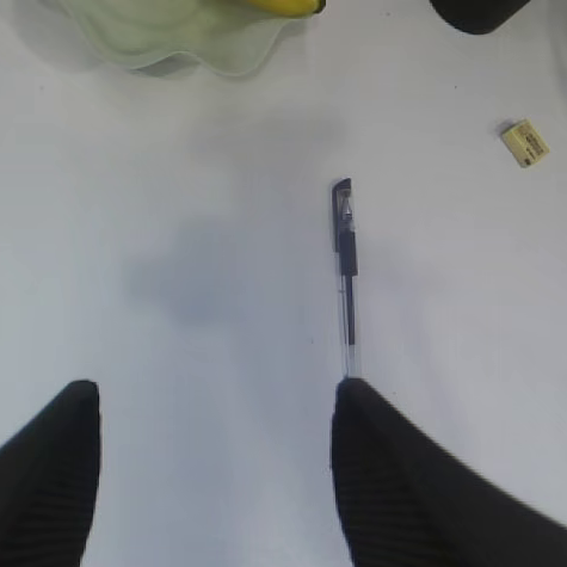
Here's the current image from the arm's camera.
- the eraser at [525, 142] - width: 1 in
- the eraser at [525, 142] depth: 18 in
